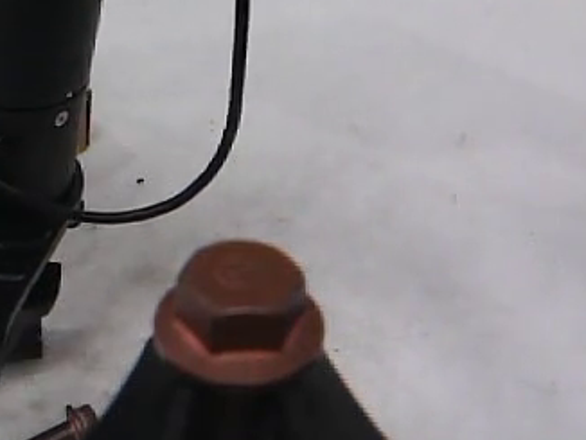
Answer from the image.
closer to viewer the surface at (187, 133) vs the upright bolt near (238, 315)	The upright bolt near (238, 315).
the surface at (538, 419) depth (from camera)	41.4 cm.
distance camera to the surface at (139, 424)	9.1 cm.
